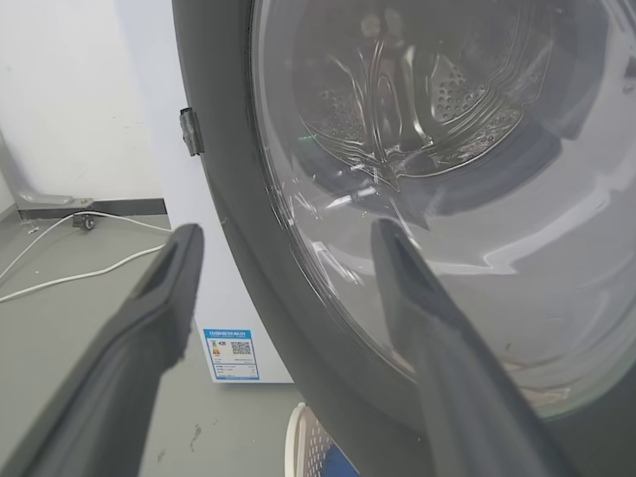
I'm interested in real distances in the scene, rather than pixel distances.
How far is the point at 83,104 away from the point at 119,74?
0.463 ft

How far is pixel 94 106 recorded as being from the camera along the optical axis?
3.333 ft

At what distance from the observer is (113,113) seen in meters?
1.026

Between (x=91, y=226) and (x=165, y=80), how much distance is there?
2.994 feet

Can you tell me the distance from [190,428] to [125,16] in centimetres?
56.4

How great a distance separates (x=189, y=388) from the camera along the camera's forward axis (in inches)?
27.92

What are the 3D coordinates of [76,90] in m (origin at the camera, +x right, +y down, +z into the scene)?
(-0.594, -0.363, 0.992)

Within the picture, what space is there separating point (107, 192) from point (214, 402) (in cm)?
75.1

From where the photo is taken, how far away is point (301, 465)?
1.494 feet

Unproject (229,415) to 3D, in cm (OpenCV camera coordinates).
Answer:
(-13.5, 27.0, 66.1)

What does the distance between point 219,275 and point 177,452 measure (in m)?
0.279

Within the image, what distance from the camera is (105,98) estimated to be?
1.001 meters

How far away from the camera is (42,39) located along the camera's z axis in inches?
36.20

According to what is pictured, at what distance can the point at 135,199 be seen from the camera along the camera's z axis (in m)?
1.176

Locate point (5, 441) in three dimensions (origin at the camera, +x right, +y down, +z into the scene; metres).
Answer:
(-0.478, 0.311, 0.642)

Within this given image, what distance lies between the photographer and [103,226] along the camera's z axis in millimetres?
1165

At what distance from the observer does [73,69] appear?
961 mm
